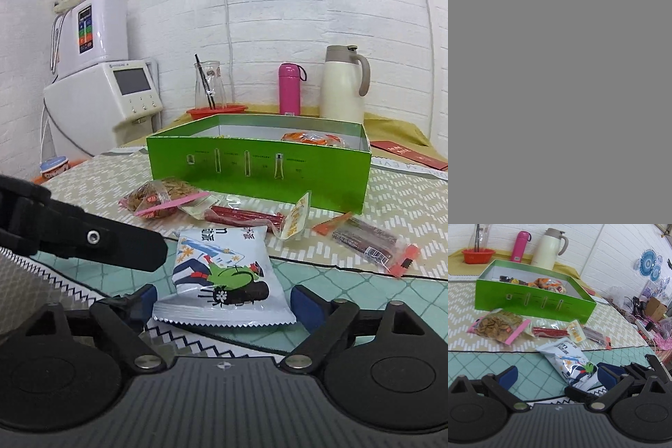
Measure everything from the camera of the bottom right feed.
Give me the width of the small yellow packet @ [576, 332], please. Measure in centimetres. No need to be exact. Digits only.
3

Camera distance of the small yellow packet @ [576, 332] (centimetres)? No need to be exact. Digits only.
28

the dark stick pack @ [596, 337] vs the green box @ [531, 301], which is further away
dark stick pack

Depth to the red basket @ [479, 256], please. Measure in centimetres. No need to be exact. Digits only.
42

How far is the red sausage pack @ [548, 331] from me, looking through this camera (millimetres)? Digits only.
257

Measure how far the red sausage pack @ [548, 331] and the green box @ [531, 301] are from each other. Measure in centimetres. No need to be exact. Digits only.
7

